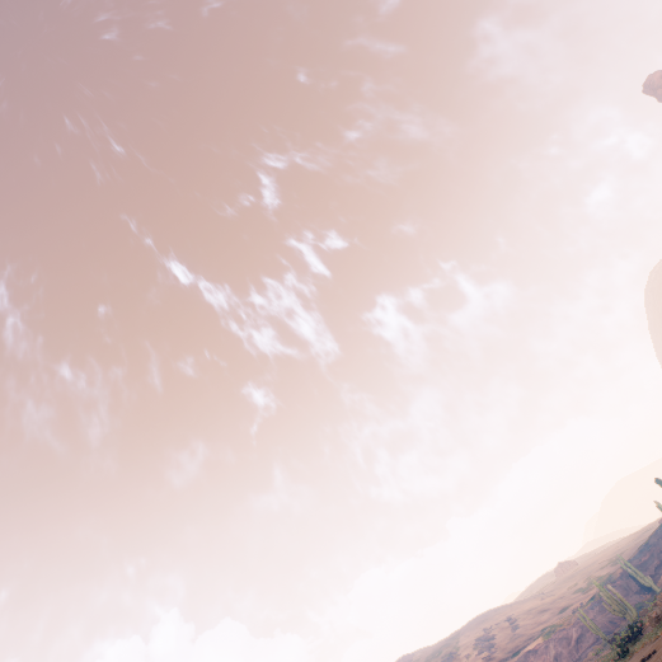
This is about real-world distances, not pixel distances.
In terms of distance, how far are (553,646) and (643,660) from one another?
50.0 m

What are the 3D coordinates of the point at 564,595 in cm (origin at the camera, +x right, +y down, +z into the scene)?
(3885, 4400, 6159)

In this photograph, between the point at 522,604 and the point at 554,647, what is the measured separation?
79.8ft

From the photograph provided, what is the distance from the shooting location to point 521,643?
171 feet

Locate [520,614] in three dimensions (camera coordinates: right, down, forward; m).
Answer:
(31.72, 47.46, 62.16)

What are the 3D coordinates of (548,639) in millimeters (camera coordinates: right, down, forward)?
(27719, 39399, 46939)

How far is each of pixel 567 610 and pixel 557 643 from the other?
9484 millimetres

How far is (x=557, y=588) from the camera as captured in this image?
68.4 metres

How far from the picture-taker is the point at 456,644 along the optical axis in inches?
2475

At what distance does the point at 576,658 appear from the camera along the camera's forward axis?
4264 centimetres

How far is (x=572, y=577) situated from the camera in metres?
69.0

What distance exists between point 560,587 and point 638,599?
25765 mm

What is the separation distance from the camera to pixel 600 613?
151ft

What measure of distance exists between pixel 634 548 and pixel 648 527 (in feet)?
47.9

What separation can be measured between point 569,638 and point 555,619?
877cm

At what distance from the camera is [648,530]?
68.2m

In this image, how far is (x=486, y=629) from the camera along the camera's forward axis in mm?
62506

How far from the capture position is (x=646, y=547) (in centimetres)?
5180

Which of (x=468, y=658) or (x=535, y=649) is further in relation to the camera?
(x=468, y=658)
